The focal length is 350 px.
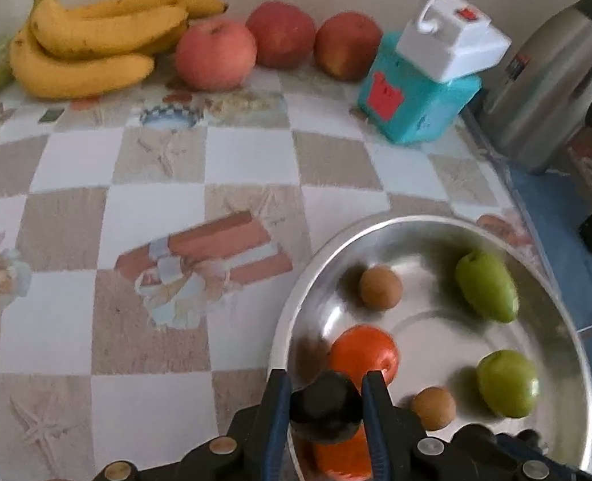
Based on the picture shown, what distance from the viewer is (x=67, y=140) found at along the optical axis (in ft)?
0.749

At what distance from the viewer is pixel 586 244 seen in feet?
1.056

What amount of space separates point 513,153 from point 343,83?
224 mm

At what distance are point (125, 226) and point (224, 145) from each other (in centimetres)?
9.7

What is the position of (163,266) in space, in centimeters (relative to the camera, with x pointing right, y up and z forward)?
(-7.7, -1.4, 19.3)

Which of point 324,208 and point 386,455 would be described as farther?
point 324,208

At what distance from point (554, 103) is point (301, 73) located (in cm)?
29.5

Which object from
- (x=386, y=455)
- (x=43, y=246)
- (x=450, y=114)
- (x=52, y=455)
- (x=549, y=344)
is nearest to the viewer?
(x=386, y=455)

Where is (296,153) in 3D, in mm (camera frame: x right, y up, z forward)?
(0, 68, 267)

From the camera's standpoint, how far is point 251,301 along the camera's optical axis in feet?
0.639

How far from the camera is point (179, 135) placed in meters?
0.252

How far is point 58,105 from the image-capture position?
251 mm

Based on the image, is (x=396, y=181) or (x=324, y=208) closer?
(x=324, y=208)

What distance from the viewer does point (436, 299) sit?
0.734 feet

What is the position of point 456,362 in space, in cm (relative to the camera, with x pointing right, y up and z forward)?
(10.5, -7.8, 20.1)

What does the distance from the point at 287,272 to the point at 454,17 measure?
21.0 cm

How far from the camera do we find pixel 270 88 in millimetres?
314

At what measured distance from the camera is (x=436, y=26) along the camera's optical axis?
196 millimetres

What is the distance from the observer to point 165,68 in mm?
306

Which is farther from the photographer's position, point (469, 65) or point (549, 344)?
point (469, 65)

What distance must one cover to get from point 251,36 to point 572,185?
0.473 metres

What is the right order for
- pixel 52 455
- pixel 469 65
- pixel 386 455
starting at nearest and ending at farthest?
pixel 386 455
pixel 52 455
pixel 469 65

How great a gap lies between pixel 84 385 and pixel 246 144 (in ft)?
0.650
